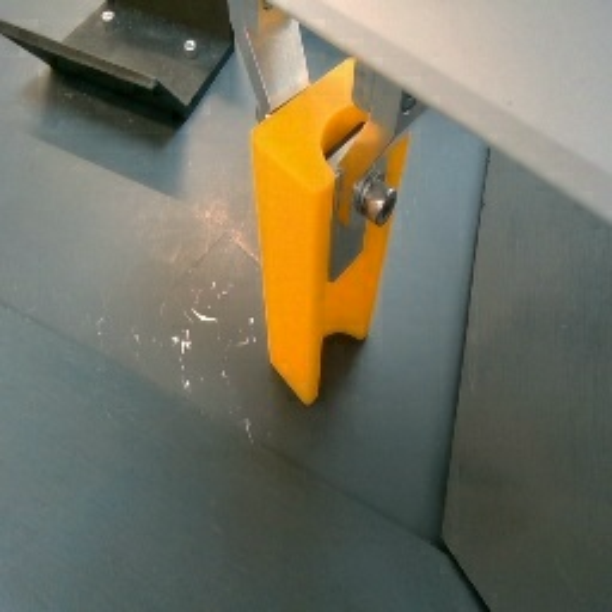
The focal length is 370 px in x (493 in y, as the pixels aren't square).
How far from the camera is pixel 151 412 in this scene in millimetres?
153

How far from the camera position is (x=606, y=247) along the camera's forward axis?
16.1cm

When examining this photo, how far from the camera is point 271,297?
0.515ft

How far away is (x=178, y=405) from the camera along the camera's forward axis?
177mm

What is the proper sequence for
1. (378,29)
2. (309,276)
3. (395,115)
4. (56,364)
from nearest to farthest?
(378,29) → (395,115) → (309,276) → (56,364)

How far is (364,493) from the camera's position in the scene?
16.5 cm

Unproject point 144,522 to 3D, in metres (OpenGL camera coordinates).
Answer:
(-0.047, -0.049, -0.112)

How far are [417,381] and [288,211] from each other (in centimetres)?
10.6

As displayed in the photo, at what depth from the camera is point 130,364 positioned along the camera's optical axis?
0.606 feet

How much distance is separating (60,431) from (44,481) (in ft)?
0.07

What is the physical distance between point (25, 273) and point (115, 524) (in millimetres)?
150

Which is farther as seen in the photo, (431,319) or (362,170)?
(431,319)

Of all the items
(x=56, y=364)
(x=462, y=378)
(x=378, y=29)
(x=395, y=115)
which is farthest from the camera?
(x=462, y=378)

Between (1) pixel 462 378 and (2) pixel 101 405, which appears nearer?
(2) pixel 101 405

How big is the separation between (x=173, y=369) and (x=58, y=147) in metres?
0.16

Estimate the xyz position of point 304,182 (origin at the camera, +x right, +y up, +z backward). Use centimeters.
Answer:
(0.2, 2.7, -11.0)

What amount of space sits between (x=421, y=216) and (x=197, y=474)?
17.8cm

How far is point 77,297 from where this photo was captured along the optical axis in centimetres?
20.0

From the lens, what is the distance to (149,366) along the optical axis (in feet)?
0.61

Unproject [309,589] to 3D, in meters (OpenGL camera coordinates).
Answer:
(0.003, -0.065, -0.113)

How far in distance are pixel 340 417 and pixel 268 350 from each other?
0.04 metres

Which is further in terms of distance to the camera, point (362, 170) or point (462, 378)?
point (462, 378)

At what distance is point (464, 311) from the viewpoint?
20.8cm
